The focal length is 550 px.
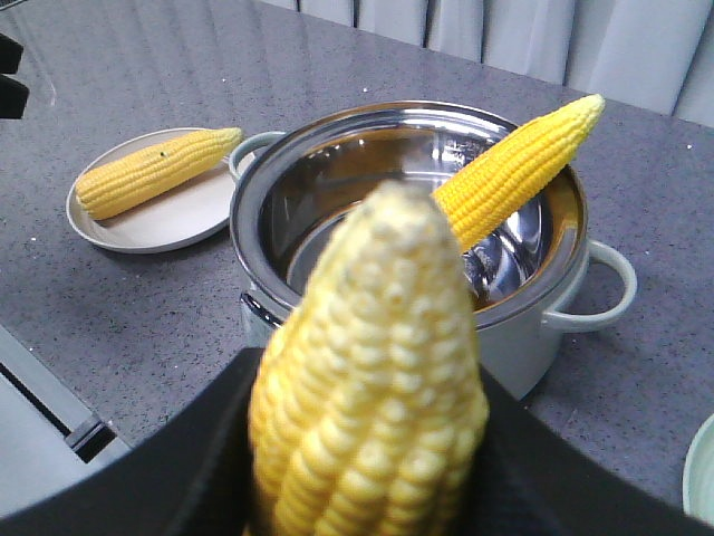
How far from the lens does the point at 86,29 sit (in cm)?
93.1

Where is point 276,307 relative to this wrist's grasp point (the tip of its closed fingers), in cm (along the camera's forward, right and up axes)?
(20.7, -5.2, -0.2)

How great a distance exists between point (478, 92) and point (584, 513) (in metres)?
0.711

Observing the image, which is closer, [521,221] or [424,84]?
[521,221]

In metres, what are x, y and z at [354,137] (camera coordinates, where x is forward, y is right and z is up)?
(0.448, -0.007, 0.094)

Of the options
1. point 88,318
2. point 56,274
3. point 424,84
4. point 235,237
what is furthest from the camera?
point 424,84

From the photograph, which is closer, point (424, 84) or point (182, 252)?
point (182, 252)

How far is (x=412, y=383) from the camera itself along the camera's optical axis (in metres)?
0.077

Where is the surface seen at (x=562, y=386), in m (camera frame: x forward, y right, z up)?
(0.423, 0.151, -0.102)

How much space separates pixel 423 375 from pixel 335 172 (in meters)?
0.386

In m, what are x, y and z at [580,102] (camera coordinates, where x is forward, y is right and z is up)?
(0.350, 0.137, 0.095)

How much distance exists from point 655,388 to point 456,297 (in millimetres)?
409

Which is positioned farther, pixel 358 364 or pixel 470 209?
pixel 470 209

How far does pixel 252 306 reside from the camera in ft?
1.122

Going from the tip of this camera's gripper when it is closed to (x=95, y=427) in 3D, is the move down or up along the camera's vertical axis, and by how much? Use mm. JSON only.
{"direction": "down", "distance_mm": 104}

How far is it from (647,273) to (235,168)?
0.368 m

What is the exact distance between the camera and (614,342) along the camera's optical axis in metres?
0.448

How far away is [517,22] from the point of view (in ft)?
2.344

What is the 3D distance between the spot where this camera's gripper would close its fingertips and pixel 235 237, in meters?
0.252

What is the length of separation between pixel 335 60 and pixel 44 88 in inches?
16.57

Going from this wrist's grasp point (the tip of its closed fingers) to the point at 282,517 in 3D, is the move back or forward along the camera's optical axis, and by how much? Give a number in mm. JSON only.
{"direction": "back", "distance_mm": 32}

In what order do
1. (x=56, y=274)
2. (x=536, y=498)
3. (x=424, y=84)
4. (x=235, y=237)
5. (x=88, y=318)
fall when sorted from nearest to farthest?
(x=536, y=498)
(x=235, y=237)
(x=88, y=318)
(x=56, y=274)
(x=424, y=84)

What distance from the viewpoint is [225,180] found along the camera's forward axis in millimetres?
609

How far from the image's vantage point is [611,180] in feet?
1.934

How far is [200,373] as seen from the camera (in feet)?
1.467

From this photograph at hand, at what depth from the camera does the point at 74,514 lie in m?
0.060
